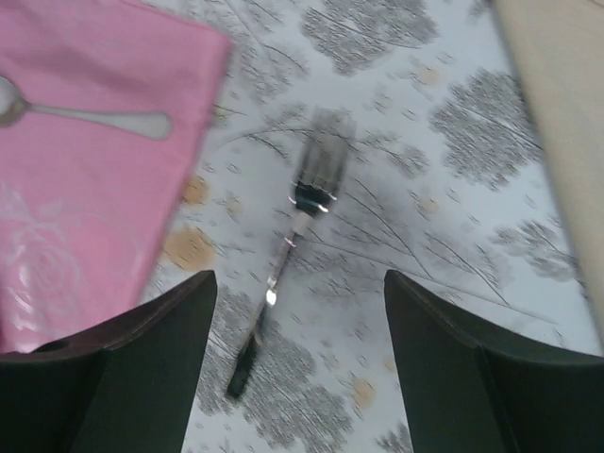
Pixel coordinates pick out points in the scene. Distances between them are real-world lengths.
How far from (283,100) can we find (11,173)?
0.205 m

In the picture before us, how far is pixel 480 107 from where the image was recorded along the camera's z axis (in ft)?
0.652

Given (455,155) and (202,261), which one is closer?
(455,155)

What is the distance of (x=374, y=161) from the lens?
0.700ft

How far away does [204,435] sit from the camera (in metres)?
0.254

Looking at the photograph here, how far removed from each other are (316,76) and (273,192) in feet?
0.239

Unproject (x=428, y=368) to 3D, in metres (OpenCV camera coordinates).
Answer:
(0.033, 0.036, 0.097)

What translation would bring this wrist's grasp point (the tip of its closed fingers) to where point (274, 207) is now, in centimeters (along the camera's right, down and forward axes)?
(-1.6, -3.4, 7.9)

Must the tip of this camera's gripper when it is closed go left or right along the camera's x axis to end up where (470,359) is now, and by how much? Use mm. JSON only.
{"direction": "right", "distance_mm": 34}

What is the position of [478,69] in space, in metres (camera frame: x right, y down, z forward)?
(0.095, -0.087, 0.197)

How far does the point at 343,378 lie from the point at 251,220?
0.373ft

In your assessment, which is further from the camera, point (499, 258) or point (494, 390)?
point (499, 258)

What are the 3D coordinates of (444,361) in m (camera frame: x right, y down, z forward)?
(0.033, 0.031, 0.086)

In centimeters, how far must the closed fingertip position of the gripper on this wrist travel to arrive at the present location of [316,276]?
7.9

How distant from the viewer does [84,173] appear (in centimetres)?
25.3

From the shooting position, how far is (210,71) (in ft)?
0.724

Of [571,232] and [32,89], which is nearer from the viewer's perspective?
[571,232]

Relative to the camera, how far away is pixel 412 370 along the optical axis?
111 mm

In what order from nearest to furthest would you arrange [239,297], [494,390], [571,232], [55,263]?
[494,390] → [571,232] → [239,297] → [55,263]

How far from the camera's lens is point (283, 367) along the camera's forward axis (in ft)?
0.777

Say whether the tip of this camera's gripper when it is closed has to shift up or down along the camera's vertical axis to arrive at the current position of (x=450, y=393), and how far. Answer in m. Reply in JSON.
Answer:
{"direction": "down", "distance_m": 0.017}

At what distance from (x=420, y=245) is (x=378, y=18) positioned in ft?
0.427

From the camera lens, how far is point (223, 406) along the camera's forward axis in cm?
24.9

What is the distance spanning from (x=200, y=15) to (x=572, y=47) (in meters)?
0.208

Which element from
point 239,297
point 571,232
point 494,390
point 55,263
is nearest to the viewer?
point 494,390

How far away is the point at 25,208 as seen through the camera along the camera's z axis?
26.4 cm

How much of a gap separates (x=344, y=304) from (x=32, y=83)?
0.844 ft
